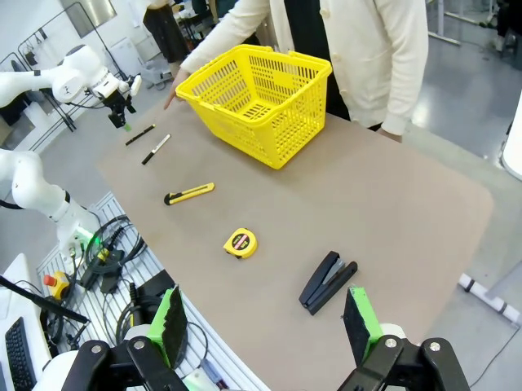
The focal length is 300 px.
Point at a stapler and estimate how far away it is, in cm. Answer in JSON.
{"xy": [332, 273], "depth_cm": 51.2}
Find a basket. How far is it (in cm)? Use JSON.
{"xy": [258, 97], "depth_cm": 89.4}
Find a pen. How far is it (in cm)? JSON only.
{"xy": [152, 152], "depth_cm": 91.5}
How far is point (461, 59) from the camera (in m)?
2.208
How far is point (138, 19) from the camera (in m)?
3.401
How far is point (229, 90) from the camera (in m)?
0.842
